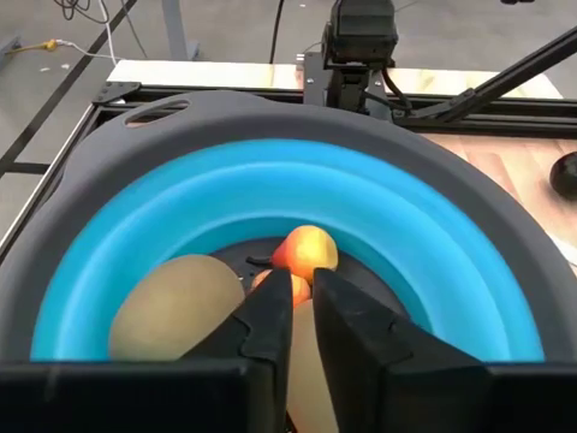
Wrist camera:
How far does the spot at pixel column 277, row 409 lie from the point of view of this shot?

I'd say 69 millimeters.

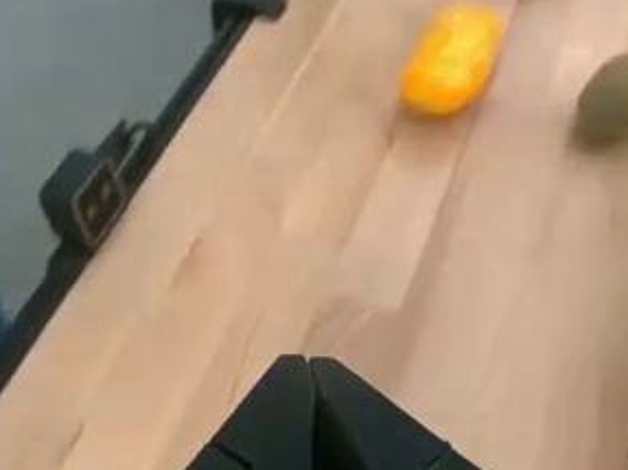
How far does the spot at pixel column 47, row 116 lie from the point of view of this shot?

I'd say 1657 millimeters.

